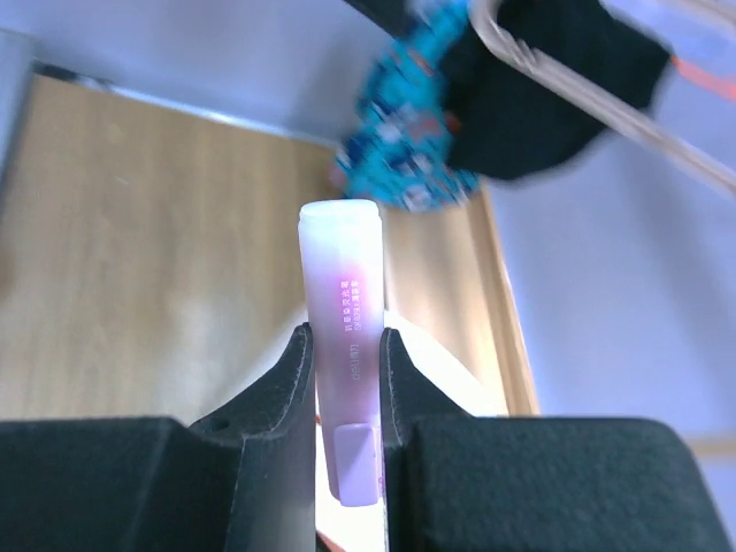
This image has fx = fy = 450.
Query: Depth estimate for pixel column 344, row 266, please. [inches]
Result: 5.0 inches from the camera.
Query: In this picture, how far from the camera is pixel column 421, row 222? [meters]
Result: About 0.756 meters.
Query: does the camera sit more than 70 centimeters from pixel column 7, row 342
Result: no
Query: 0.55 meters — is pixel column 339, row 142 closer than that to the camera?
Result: no
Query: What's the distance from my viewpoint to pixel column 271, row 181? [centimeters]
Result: Roughly 65.9 centimeters from the viewpoint.
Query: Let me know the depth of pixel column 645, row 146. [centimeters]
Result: I'd estimate 61.2 centimeters.
